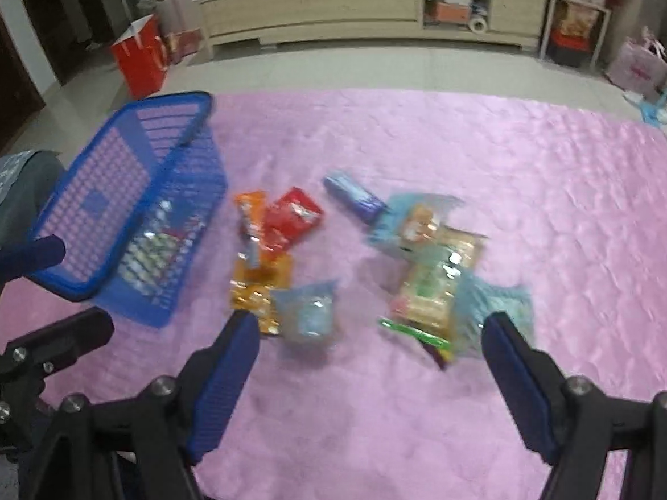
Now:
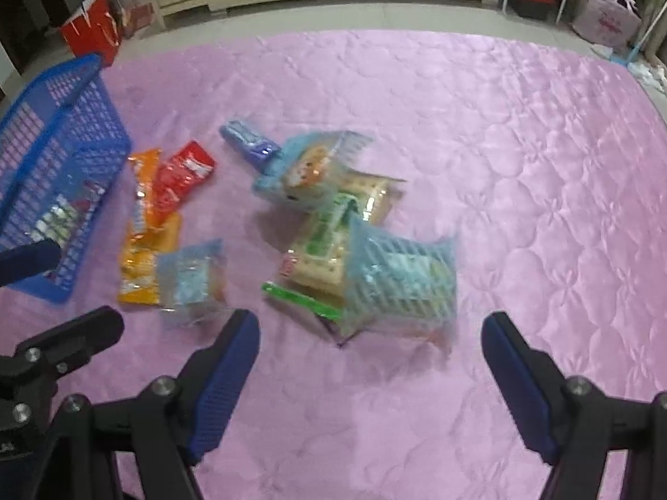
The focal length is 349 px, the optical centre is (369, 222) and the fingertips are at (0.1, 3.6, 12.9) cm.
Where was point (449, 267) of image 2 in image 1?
[530, 308]
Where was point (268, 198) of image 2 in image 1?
[378, 247]
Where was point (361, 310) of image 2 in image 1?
[470, 341]
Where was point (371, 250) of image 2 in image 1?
[477, 294]
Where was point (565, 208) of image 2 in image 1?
[609, 260]
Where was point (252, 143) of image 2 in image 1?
[360, 197]
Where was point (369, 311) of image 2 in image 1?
[476, 341]
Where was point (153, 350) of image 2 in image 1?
[270, 374]
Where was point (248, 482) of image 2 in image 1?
[356, 482]
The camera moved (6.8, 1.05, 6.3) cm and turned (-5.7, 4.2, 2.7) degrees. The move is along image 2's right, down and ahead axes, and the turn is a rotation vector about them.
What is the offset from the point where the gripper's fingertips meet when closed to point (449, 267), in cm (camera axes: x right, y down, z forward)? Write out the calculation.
Match in image 1: (530, 308)
Lens distortion: too large to triangulate
Estimated depth ≈ 22.6 cm
Right of the camera = (x - centre x) * depth / focal length = (449 - 369) * 22.6 / 349 = 5.2 cm
Down from the camera = (y - centre y) * depth / focal length = (267 - 222) * 22.6 / 349 = 2.9 cm
From the fingertips = (right, down, depth) - fingertips = (5.2, 2.9, 22.6) - (0.1, 3.6, 12.9) = (5.1, -0.7, 9.7) cm
Between the fingers? no
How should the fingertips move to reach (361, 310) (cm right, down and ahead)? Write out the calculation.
Match in image 1: (470, 341)
Lens distortion: too large to triangulate
Estimated depth ≈ 20.5 cm
Right of the camera = (x - centre x) * depth / focal length = (361 - 369) * 20.5 / 349 = -0.5 cm
Down from the camera = (y - centre y) * depth / focal length = (310 - 222) * 20.5 / 349 = 5.2 cm
From the fingertips = (right, down, depth) - fingertips = (-0.5, 5.2, 20.5) - (0.1, 3.6, 12.9) = (-0.6, 1.6, 7.6) cm
Between the fingers? no
